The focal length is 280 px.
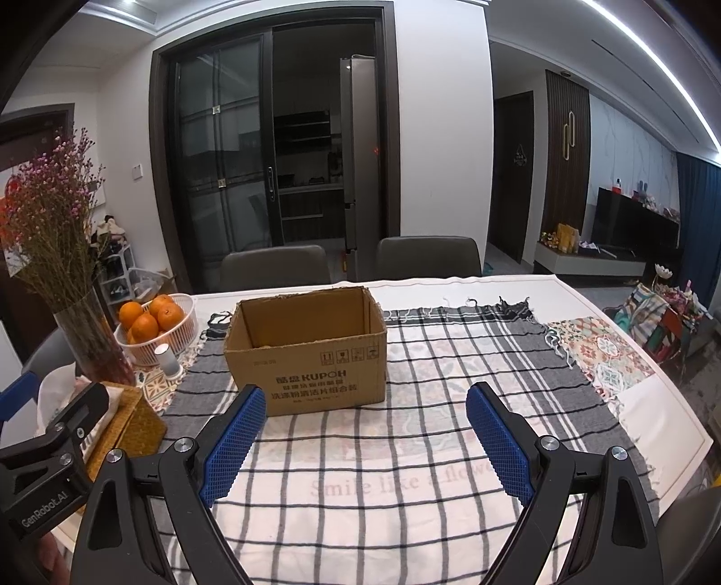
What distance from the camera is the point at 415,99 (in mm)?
1205

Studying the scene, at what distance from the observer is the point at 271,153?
1383mm

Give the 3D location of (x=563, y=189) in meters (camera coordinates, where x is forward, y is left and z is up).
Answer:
(2.146, -2.078, 1.263)

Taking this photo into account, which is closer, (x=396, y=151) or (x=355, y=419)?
(x=355, y=419)

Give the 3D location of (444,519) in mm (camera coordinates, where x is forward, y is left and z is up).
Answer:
(269, -101, -266)

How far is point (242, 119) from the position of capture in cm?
125.7

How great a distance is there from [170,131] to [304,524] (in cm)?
208.0

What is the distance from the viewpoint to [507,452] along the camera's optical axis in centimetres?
7.2

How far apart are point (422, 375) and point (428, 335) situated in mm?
130

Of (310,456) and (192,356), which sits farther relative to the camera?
(192,356)

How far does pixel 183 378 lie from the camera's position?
0.483 m

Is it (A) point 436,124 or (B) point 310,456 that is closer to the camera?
(B) point 310,456

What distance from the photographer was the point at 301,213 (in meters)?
3.328

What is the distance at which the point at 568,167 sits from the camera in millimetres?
2007

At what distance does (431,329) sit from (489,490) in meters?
0.395

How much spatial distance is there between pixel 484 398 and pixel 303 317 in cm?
43.7

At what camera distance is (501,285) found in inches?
32.37

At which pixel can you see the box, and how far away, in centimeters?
(307, 356), 36.8 centimeters

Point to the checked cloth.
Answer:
(406, 450)
